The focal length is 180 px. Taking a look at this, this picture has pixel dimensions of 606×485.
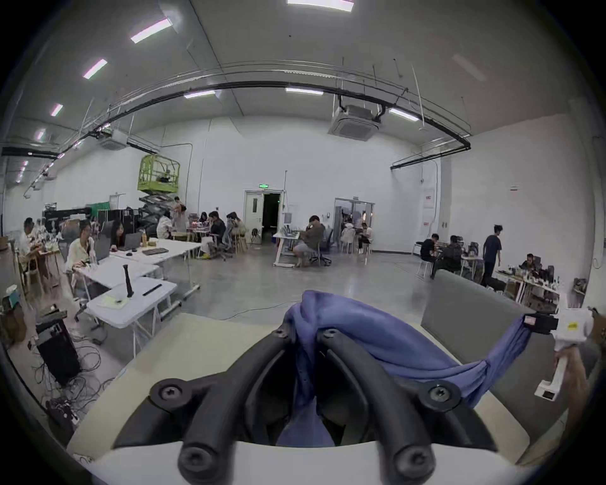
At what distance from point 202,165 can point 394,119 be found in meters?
7.706

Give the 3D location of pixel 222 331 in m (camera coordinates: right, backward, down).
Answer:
(-0.548, -1.055, 0.601)

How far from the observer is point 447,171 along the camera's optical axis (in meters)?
5.596

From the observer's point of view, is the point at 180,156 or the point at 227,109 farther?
the point at 180,156

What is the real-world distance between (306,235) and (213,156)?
17.373 feet

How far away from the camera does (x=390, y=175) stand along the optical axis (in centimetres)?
678.2

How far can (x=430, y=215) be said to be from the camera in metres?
6.419

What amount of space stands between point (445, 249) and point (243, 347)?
15.602ft

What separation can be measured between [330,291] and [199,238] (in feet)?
12.034

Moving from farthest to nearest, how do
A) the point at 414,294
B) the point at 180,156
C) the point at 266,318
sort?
the point at 180,156
the point at 414,294
the point at 266,318

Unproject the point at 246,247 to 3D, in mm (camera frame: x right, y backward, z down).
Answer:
(-1986, -6065, 141)

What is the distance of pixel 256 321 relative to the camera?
1.991 m

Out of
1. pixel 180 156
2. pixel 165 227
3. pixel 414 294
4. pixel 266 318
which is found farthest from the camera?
pixel 180 156

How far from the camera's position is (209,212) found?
6460 millimetres

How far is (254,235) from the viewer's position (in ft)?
21.793

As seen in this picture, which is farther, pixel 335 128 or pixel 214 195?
pixel 214 195

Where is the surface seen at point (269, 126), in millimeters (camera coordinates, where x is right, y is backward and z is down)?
(-1352, -6116, -4654)

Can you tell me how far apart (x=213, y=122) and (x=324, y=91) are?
5.773 meters

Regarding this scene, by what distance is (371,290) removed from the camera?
10.728 feet

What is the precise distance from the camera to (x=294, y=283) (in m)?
3.362

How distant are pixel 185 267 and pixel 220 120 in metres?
6.189

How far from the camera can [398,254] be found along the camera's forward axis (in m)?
7.174
